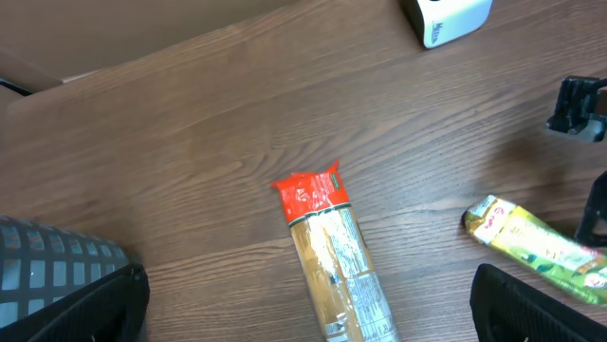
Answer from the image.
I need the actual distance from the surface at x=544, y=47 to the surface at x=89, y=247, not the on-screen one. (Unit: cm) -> Approximately 62.4 centimetres
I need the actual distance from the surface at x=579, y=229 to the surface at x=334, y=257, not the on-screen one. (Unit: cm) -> Approximately 22.8 centimetres
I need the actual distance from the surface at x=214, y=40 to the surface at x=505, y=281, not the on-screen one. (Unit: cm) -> Approximately 56.7 centimetres
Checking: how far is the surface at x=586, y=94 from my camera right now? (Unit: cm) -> Approximately 24.5 centimetres
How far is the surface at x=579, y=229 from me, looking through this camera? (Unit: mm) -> Approximately 267 millimetres
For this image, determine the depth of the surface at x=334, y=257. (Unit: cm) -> Approximately 35.0 centimetres
